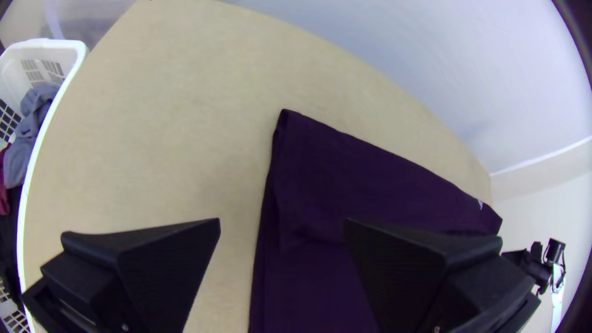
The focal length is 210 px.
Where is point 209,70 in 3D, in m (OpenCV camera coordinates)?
(-0.083, -0.116, 0.218)

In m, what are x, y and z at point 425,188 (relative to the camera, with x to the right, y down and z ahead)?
(0.245, 0.030, 0.302)

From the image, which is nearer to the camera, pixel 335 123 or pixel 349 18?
pixel 335 123

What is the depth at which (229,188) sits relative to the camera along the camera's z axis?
0.650 feet

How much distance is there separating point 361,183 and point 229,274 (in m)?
0.187

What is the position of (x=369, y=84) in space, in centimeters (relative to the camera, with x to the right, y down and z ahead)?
(14.9, -14.6, 31.7)

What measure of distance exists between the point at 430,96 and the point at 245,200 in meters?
0.546

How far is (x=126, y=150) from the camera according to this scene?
0.548 ft

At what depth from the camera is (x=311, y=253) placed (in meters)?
0.211

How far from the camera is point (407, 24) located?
0.285m

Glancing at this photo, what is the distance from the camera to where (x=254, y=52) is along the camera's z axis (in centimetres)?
24.6

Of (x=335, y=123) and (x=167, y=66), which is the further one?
(x=335, y=123)

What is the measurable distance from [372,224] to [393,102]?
331 millimetres

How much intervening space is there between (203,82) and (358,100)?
220 mm

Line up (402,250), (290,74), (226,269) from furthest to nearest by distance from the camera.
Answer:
(290,74)
(226,269)
(402,250)

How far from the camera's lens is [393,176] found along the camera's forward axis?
279 mm

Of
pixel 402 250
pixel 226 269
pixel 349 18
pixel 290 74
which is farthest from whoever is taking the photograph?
pixel 349 18

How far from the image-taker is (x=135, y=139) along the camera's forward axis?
17.3 cm

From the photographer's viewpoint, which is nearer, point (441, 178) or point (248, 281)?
point (248, 281)

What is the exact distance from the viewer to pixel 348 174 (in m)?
0.251

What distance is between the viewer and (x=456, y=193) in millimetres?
344

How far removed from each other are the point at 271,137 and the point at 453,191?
0.403 m

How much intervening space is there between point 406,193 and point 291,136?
196 mm
